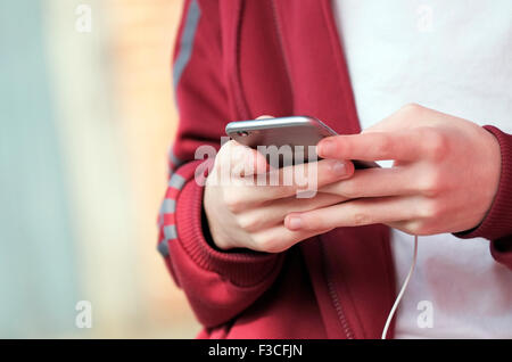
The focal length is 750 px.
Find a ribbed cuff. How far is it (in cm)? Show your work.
Pixel: (211, 256)
Endpoints: (176, 206), (258, 282)
Apparent span = sqrt((258 - 176)^2 + (282 - 206)^2) = 112 px
Physical span: about 9.1 cm
Distance = focal length * physical span / apparent span = 750 * 9.1 / 112 = 60.9 cm
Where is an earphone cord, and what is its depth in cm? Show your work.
Pixel: (402, 289)
Endpoints: (382, 338), (416, 236)
Apparent span = sqrt((416 - 382)^2 + (338 - 236)^2) = 108 px
Physical span: about 8.2 cm
Distance = focal length * physical span / apparent span = 750 * 8.2 / 108 = 56.9 cm
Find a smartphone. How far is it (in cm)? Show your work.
Pixel: (286, 136)
Endpoints: (225, 126), (378, 165)
Apparent span = sqrt((378 - 225)^2 + (165 - 126)^2) = 158 px
Physical span: about 9.5 cm
Distance = focal length * physical span / apparent span = 750 * 9.5 / 158 = 45.1 cm
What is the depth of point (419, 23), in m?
0.601
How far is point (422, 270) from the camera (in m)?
0.608
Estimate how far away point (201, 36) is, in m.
0.729
